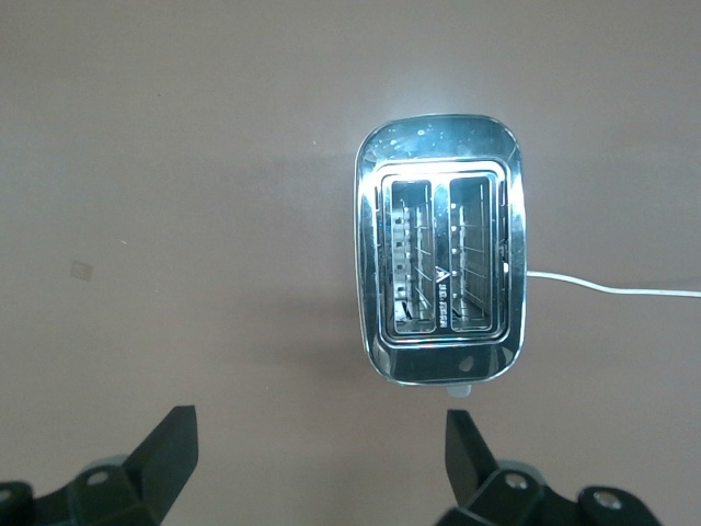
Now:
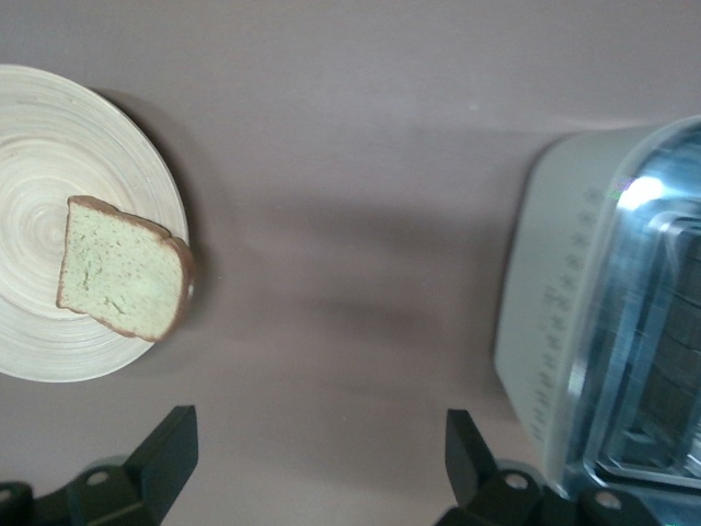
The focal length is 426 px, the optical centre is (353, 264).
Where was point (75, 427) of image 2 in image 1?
[52, 438]
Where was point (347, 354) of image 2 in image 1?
[260, 332]
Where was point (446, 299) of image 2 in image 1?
[323, 278]
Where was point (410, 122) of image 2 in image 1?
[274, 158]
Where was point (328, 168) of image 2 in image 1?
[224, 197]
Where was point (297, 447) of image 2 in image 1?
[235, 418]
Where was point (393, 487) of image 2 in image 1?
[315, 437]
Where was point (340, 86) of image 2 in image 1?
[224, 141]
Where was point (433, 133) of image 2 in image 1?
[291, 163]
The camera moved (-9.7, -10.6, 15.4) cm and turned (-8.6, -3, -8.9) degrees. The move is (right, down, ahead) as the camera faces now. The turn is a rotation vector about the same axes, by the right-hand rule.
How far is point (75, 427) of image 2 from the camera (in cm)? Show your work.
Same point in image 1: (52, 438)
Lens distortion: small
Without the rotation = (52, 438) rotated by (8.6, 3, 8.9) degrees = (78, 320)
Disparity in y = 320 − 427 = -107 px
Pixels from centre = 320 − 264 = 56 px
Depth = (focal length × move down − pixels from centre × move ahead) ÷ disparity = (426 × (-10.6) − 56 × 15.4) ÷ (-107) = (-4515.6 − 862.4) ÷ (-107) = -5378 ÷ (-107) = 50.3 cm
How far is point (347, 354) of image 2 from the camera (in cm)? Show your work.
Same point in image 1: (260, 332)
Lens distortion: small
Without the rotation = (260, 332) rotated by (8.6, 3, 8.9) degrees = (280, 254)
Disparity in y = 254 − 354 = -100 px
Pixels from centre = 254 − 264 = -10 px
Depth = (focal length × move down − pixels from centre × move ahead) ÷ disparity = (426 × (-10.6) − (-10) × 15.4) ÷ (-100) = (-4515.6 − (-154)) ÷ (-100) = -4361.6 ÷ (-100) = 43.6 cm
